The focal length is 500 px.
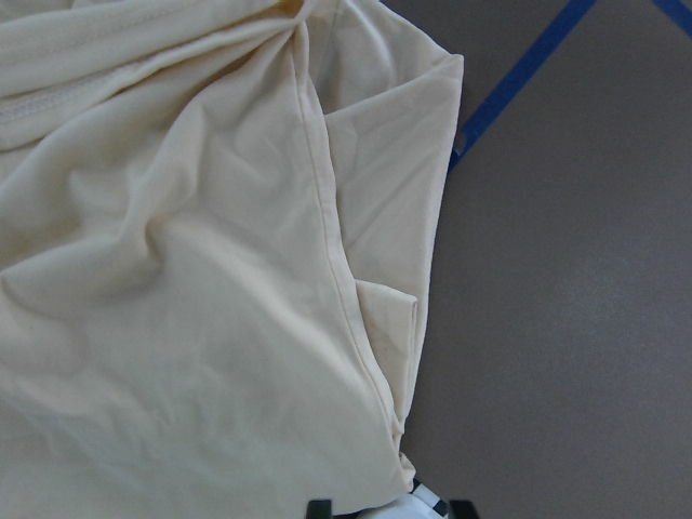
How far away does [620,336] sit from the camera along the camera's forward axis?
24.9 centimetres

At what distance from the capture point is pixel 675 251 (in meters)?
0.250

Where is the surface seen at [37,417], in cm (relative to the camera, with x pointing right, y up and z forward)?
(-14.2, -7.3, 22.8)

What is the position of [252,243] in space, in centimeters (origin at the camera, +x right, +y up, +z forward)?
(-4.3, 0.6, 22.9)

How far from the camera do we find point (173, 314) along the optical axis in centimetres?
23.0

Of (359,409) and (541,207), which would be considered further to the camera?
(541,207)

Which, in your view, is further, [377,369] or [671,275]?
[671,275]

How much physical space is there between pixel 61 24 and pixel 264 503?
0.233 meters

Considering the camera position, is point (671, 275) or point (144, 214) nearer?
point (144, 214)

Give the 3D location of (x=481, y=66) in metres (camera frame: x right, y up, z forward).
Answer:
(0.066, 0.094, 0.246)

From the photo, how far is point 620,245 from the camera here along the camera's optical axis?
0.249 meters

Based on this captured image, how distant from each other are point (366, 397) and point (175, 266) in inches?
4.07

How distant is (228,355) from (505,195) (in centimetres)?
15.3

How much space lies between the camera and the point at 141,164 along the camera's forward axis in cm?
22.9

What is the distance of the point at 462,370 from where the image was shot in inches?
9.71

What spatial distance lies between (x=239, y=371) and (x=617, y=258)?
0.630 ft

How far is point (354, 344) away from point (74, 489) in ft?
0.497

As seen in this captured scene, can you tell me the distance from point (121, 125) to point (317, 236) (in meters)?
0.101

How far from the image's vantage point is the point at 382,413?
21.6 cm

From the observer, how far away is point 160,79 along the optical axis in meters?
0.222

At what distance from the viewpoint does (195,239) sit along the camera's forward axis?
225 mm
